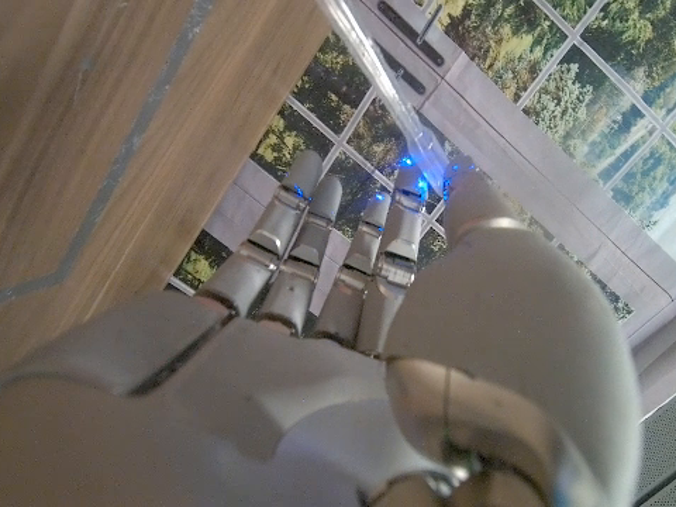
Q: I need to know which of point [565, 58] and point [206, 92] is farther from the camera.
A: Point [565, 58].
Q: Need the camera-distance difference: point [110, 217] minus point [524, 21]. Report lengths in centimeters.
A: Approx. -8.3 centimeters.
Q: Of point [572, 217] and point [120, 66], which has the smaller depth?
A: Point [120, 66].
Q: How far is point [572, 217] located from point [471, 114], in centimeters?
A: Approx. 23.8 centimeters.
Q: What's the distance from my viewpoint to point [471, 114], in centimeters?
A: Approx. 48.6 centimeters.
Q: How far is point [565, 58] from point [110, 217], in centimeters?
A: Approx. 62.9 centimeters.
